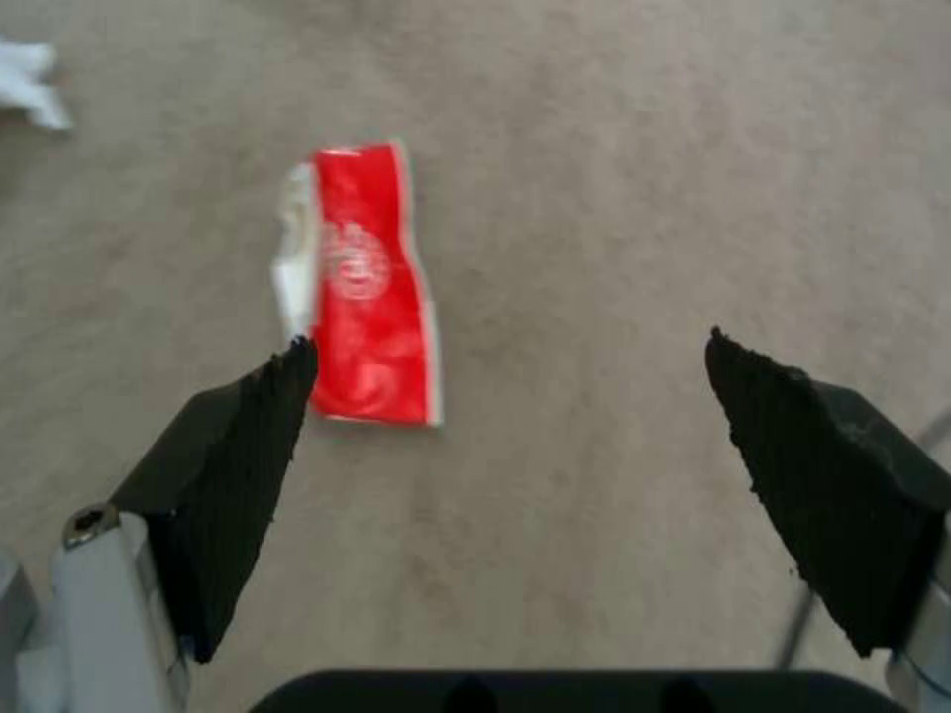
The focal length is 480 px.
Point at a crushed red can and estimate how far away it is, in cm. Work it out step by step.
Location: (352, 285)
Edge pixels: (279, 305), (425, 278)
Apparent size = sqrt((425 - 279)**2 + (305 - 278)**2) = 148 px
Real size ~ 10.2 cm
Distance = focal length * real size / apparent size = 480 * 10.2 / 148 = 33.1 cm
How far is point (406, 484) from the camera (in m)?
0.321
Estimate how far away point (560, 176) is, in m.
0.403
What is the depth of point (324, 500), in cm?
31.0
